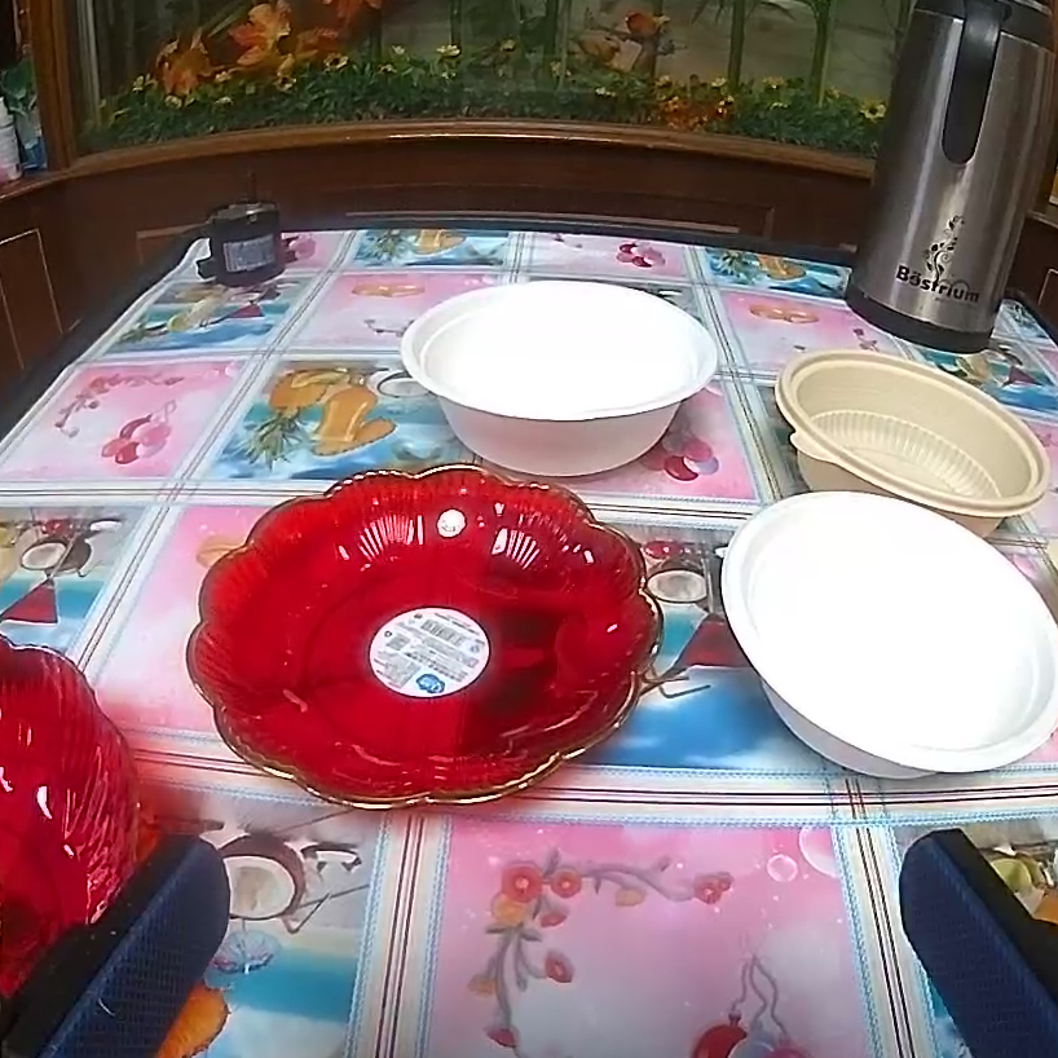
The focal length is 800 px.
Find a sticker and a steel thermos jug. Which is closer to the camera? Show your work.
Sticker: pixel (419, 636), depth ≈ 29.2 cm
Steel thermos jug: pixel (965, 146), depth ≈ 41.0 cm
Comparison: 29.2 < 41.0
Answer: sticker
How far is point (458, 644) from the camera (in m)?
0.29
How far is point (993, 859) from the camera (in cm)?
23.2
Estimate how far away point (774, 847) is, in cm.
23.7
